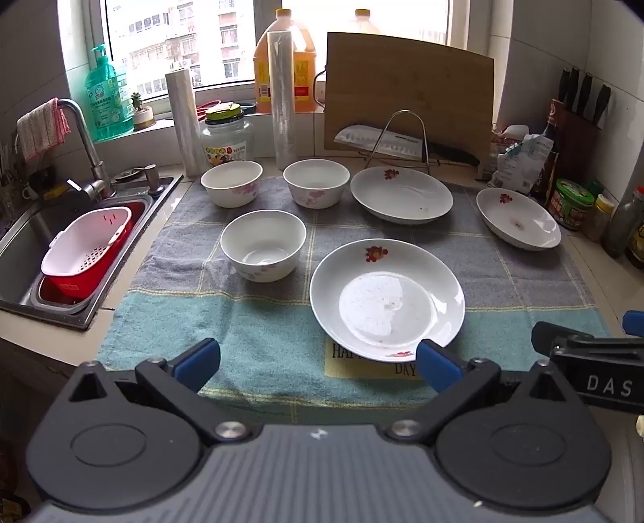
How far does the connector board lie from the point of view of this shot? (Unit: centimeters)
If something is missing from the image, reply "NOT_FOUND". NOT_FOUND
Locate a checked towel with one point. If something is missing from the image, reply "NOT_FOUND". (262, 322)
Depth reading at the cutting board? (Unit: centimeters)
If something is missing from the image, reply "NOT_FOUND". 49.8
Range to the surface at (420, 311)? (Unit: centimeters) 34.5
